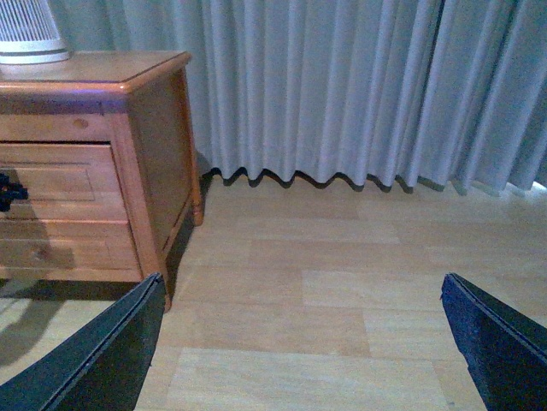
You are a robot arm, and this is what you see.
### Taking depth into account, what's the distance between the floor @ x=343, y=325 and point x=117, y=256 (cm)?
It comes to 49.7 cm.

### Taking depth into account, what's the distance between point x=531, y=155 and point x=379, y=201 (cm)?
It comes to 51.4 cm.

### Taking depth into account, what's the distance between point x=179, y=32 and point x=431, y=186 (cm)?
It comes to 104.5 cm.

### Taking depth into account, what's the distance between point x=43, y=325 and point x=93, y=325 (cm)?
It comes to 84.2 cm.

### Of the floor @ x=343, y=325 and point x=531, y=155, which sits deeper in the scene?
Point x=531, y=155 sits farther back.

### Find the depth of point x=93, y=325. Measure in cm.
Point x=93, y=325 sits about 7.7 cm away.

